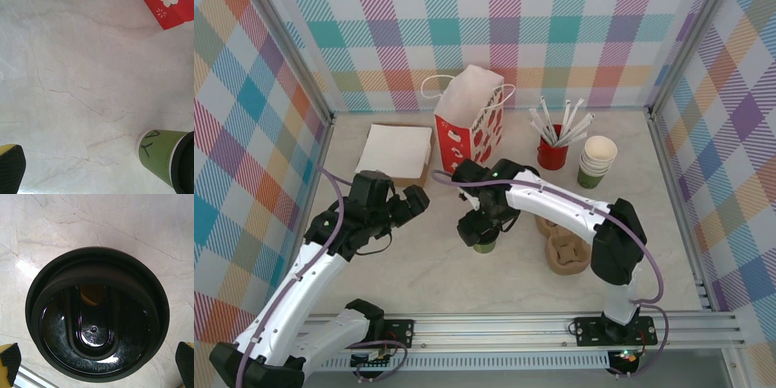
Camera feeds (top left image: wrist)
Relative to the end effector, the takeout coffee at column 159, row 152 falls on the right.
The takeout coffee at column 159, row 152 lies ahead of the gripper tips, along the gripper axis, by 4.9 inches.
